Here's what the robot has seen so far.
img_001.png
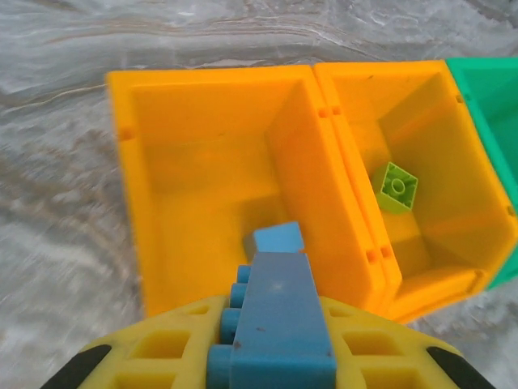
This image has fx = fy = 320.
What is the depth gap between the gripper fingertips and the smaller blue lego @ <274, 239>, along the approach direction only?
4.1 in

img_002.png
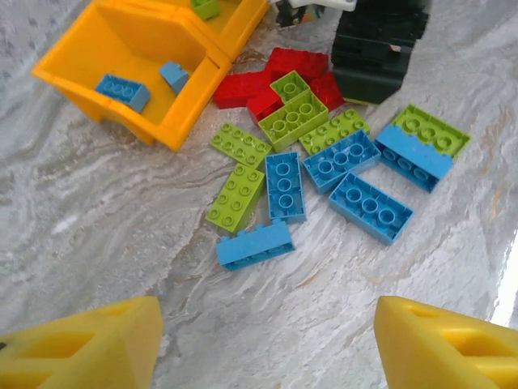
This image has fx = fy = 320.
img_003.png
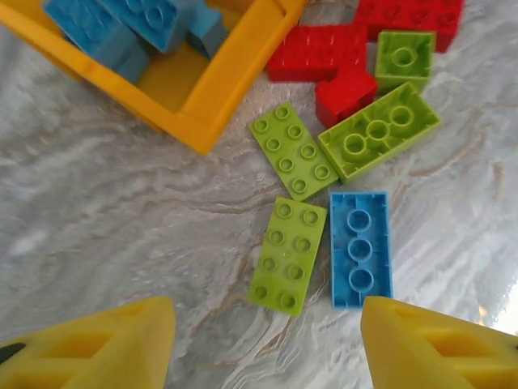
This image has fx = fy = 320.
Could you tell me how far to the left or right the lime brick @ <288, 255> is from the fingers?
right by 0.5 in

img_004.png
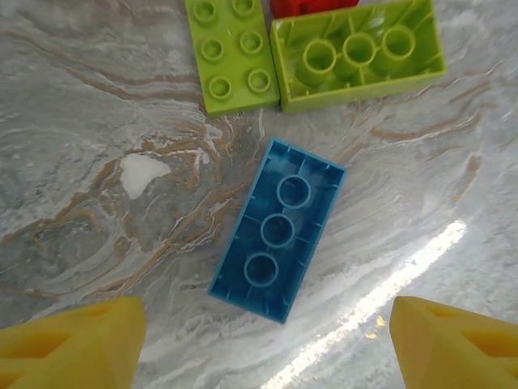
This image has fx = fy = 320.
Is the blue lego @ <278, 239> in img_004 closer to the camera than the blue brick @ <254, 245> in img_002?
yes

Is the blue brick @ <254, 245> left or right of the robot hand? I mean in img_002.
left

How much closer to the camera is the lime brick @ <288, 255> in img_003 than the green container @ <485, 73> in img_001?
3.2 in

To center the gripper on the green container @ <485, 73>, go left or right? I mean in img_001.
right

